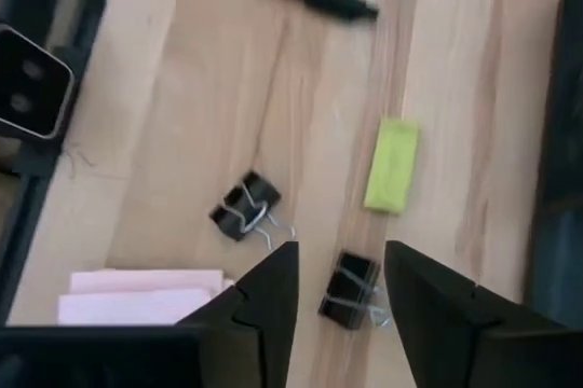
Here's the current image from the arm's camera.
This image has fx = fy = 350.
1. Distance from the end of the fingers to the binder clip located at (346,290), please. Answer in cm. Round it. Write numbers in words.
six centimetres
